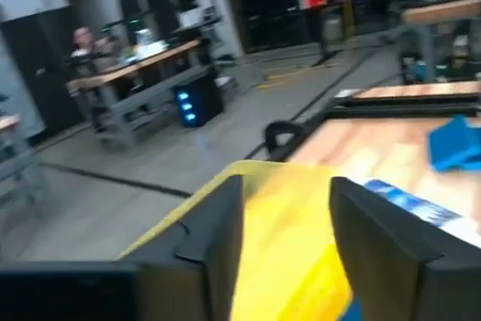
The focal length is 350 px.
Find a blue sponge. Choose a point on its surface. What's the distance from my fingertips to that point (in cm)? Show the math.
Where the fingertips would meet: at (291, 192), depth ≈ 11.0 cm
Blue sponge: at (454, 146), depth ≈ 50.2 cm
Ahead = object depth - fingertip depth = 50.2 - 11.0 = 39.2 cm
Right of the fingertips ≈ 27.6 cm
Down from the fingertips ≈ 0.2 cm
Distance = √(ahead² + right² + down²) = √(39.2² + 27.6² + 0.2²) = 47.9 cm
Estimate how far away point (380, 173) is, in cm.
54.4
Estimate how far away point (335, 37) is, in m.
4.770
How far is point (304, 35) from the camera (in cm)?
527.1
